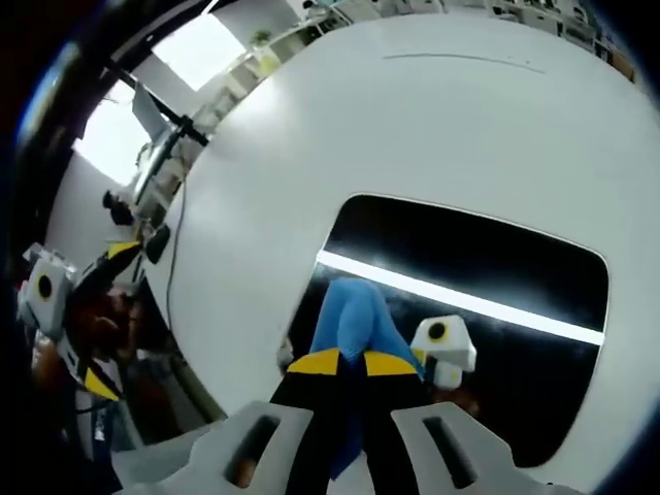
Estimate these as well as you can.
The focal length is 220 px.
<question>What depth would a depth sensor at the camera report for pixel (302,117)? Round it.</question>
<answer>approx. 28 cm</answer>
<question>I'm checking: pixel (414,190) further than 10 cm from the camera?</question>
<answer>yep</answer>
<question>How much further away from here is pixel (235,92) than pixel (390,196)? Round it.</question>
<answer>approx. 306 cm</answer>
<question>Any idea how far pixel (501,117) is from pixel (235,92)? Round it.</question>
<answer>approx. 503 cm</answer>
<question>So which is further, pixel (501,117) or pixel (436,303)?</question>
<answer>pixel (501,117)</answer>
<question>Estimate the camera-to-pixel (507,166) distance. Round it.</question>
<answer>approx. 13 cm</answer>
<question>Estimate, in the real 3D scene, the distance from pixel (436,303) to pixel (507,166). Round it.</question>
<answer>approx. 13 cm</answer>
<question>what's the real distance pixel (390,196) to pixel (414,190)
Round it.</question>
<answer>approx. 2 cm</answer>
